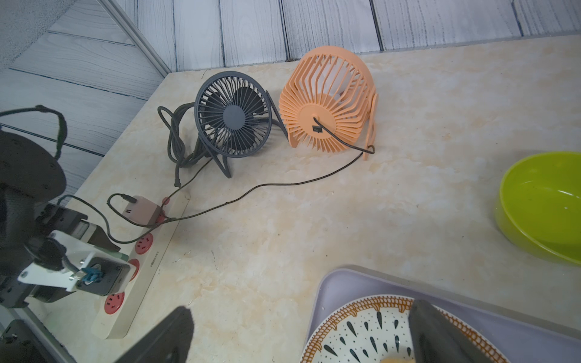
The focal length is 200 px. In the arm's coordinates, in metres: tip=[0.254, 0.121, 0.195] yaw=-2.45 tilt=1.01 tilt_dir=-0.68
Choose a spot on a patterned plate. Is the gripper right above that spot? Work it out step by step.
Patterned plate: at (361, 333)
Spot straight below the gripper: (335, 316)
Gap right in the image ≈ 0.024 m
Gap up in the image ≈ -0.015 m
Image right, in the arm's axes = (cos(yaw), sin(yaw)) = (cos(-2.45), sin(-2.45)) = (-0.770, -0.638)
Image up, in the arm's axes = (-sin(yaw), cos(yaw)) = (0.638, -0.770)
Move = gap right · image right + gap up · image up = 0.024 · (-0.770, -0.638) + (-0.015) · (0.638, -0.770) = (-0.028, -0.004) m
Target = tip + move = (0.254, 0.121) + (-0.028, -0.004) = (0.226, 0.117) m
Distance to move = √((-0.028)² + (-0.004)²) = 0.028 m
Lined up (within 0.02 m)? 0.028 ≥ 0.02, so no
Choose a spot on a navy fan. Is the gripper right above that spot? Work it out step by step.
Navy fan: at (232, 114)
Spot straight below the gripper: (335, 316)
Gap right in the image ≈ -0.138 m
Gap up in the image ≈ 0.280 m
Image right, in the arm's axes = (cos(yaw), sin(yaw)) = (cos(-2.45), sin(-2.45)) = (-0.770, -0.638)
Image up, in the arm's axes = (-sin(yaw), cos(yaw)) = (0.638, -0.770)
Move = gap right · image right + gap up · image up = -0.138 · (-0.770, -0.638) + 0.280 · (0.638, -0.770) = (0.285, -0.128) m
Target = tip + move = (0.254, 0.121) + (0.285, -0.128) = (0.539, -0.007) m
Distance to move = √(0.285² + (-0.128)²) = 0.312 m
Lined up (within 0.02 m)? 0.312 ≥ 0.02, so no
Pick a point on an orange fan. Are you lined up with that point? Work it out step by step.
Orange fan: at (326, 100)
Spot straight below the gripper: (335, 316)
Gap right in the image ≈ 0.021 m, after correcting for the viewing angle (in raw pixels, the point is left of the landing spot)
Gap up in the image ≈ 0.248 m
Image right, in the arm's axes = (cos(yaw), sin(yaw)) = (cos(-2.45), sin(-2.45)) = (-0.770, -0.638)
Image up, in the arm's axes = (-sin(yaw), cos(yaw)) = (0.638, -0.770)
Move = gap right · image right + gap up · image up = 0.021 · (-0.770, -0.638) + 0.248 · (0.638, -0.770) = (0.142, -0.204) m
Target = tip + move = (0.254, 0.121) + (0.142, -0.204) = (0.396, -0.083) m
Distance to move = √(0.142² + (-0.204)²) = 0.249 m
Lined up (within 0.02 m)? 0.249 ≥ 0.02, so no
